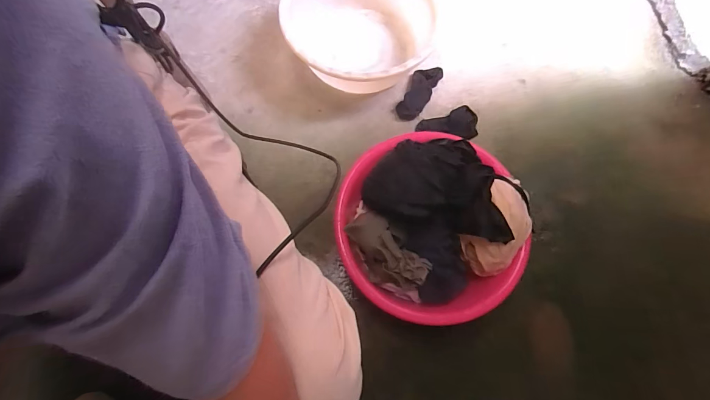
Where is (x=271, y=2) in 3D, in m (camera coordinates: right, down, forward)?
(-0.220, -0.522, 0.930)

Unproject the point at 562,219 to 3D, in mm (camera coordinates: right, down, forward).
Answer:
(461, 43, 781)

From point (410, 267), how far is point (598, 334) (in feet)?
1.47

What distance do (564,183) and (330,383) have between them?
0.74 meters

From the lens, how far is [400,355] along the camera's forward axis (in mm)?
712

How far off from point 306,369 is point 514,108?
82.0 cm

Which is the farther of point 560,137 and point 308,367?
point 560,137

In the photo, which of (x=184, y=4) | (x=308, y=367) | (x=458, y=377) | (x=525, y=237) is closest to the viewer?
(x=308, y=367)

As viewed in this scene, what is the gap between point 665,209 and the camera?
792 millimetres

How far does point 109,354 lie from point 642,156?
1.05 m

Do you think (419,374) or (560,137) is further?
(560,137)

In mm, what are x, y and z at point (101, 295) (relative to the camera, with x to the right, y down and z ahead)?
(-93, 35, 128)

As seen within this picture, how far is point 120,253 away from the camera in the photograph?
12.4 cm

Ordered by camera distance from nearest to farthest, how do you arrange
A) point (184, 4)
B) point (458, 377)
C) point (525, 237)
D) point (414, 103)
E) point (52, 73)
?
point (52, 73) → point (525, 237) → point (458, 377) → point (414, 103) → point (184, 4)

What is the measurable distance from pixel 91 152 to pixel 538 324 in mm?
810

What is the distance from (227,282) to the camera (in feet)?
0.61

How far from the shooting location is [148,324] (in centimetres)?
15.1

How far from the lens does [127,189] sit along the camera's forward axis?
117 millimetres

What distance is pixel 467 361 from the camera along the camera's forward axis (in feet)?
2.30

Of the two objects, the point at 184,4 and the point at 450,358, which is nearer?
the point at 450,358

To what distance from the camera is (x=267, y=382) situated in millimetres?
229

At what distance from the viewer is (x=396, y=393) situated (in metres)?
0.68

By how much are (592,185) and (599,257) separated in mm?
165
